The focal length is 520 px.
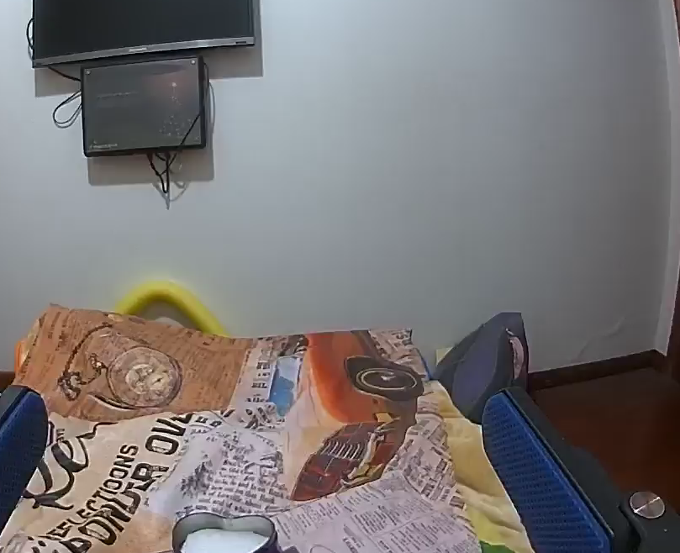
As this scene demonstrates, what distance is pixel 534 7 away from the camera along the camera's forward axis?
5.314 feet

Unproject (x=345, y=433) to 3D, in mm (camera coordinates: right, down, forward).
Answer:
(13, 226, 729)

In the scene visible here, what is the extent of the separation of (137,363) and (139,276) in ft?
2.781

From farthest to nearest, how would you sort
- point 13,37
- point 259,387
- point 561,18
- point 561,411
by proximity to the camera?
1. point 561,411
2. point 561,18
3. point 13,37
4. point 259,387

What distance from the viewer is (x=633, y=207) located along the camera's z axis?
1874 millimetres

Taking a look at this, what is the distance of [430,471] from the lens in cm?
62.4

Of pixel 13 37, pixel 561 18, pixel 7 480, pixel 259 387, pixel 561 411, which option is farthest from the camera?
pixel 561 411

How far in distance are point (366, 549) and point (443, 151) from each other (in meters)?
1.437

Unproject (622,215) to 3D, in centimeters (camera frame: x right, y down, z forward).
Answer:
(115.4, -22.5, 187.2)

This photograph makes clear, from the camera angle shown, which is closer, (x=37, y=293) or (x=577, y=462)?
(x=577, y=462)

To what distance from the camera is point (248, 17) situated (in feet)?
4.673

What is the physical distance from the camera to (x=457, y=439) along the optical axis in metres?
0.718

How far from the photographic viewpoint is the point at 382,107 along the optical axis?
1.617 m

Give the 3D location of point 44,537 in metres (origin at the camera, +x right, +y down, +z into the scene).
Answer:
(-0.270, 0.258, 0.393)

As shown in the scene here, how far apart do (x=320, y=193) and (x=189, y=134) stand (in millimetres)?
455

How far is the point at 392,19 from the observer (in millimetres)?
1554

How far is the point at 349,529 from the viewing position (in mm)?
487

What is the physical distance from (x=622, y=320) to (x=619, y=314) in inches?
1.43

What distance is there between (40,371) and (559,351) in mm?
1842

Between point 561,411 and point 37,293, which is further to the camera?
point 561,411

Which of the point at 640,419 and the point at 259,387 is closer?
the point at 259,387

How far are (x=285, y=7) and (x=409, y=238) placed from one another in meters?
0.858

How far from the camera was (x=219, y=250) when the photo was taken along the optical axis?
163.9 centimetres
